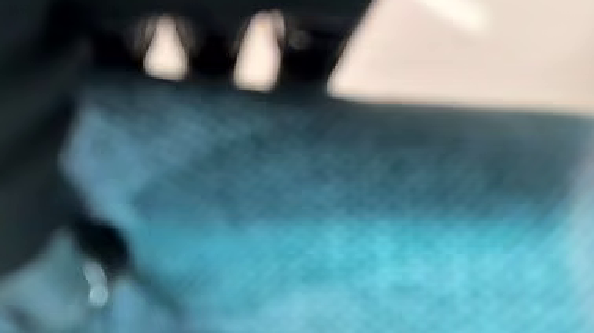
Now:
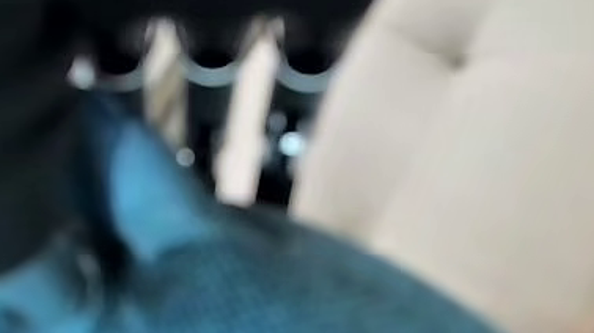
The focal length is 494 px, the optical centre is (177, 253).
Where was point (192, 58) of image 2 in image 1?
on the gripper
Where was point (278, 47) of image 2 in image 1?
on the gripper
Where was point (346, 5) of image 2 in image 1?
on the gripper
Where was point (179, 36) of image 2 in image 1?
on the gripper
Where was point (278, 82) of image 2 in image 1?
on the gripper
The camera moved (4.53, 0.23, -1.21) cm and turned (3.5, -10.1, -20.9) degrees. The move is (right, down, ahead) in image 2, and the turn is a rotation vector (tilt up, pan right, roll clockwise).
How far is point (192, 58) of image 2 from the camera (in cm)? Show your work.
Same point in image 1: it moves with the camera, so can't triangulate
Estimated depth ≈ 10.5 cm
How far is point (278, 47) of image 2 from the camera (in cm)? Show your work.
Same point in image 1: it moves with the camera, so can't triangulate
Estimated depth ≈ 9.8 cm
